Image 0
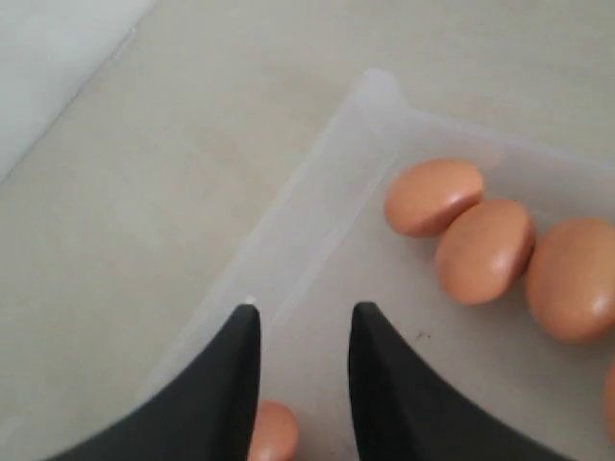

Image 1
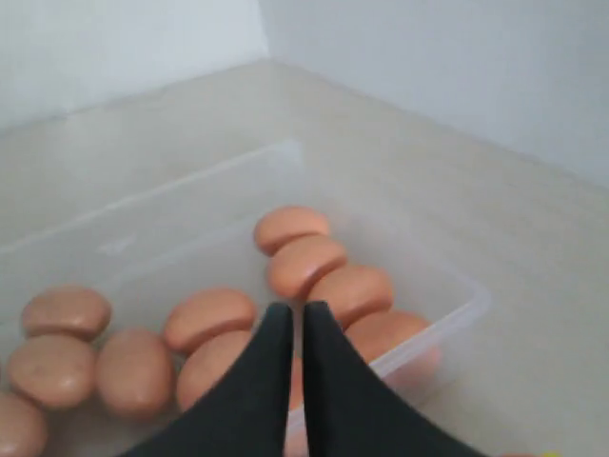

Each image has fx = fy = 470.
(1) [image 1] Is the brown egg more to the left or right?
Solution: left
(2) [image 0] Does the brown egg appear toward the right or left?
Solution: right
